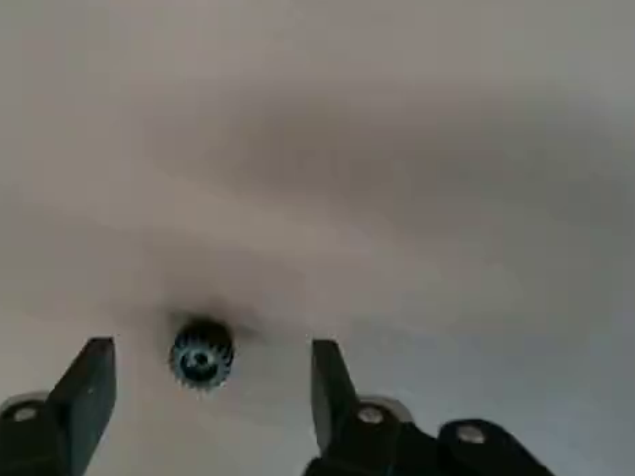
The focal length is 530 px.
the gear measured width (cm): 2.1
